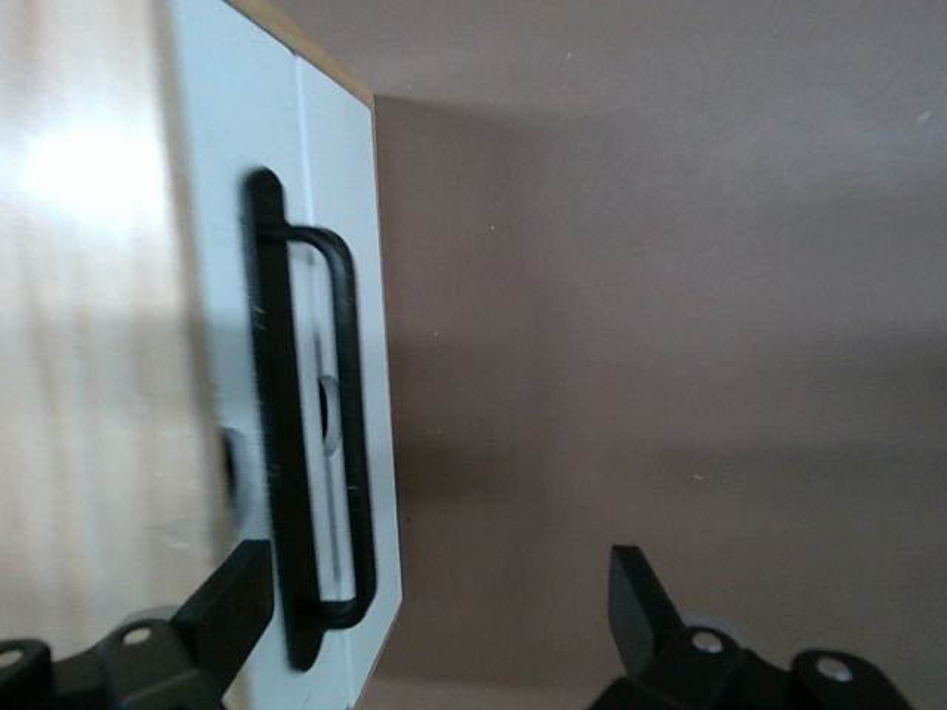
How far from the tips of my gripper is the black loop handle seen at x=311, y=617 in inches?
3.6in
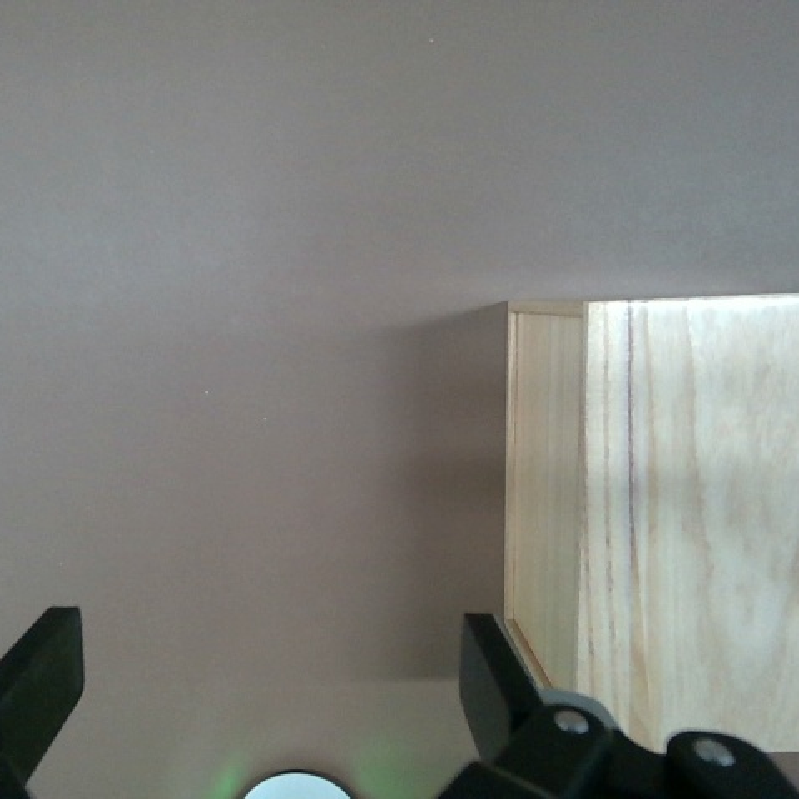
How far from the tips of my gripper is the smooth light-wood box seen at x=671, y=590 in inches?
16.1in
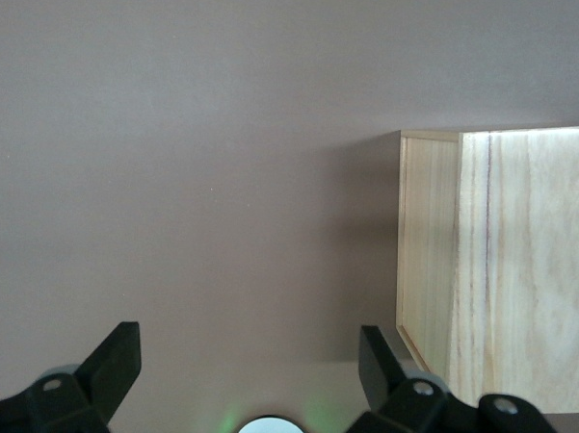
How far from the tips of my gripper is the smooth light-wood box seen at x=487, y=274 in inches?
13.9in
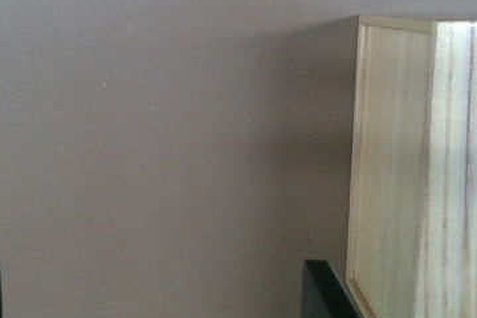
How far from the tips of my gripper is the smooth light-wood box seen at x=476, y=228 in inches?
14.6in
